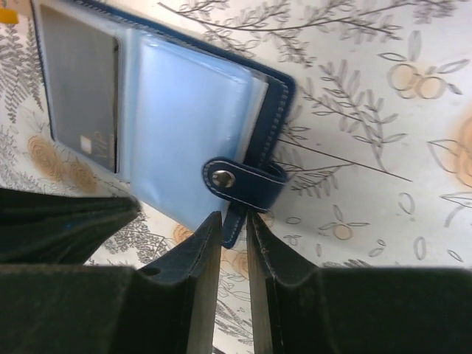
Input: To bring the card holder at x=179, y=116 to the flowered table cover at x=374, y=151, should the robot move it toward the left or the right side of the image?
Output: right
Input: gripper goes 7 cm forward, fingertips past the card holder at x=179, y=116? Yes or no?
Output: yes
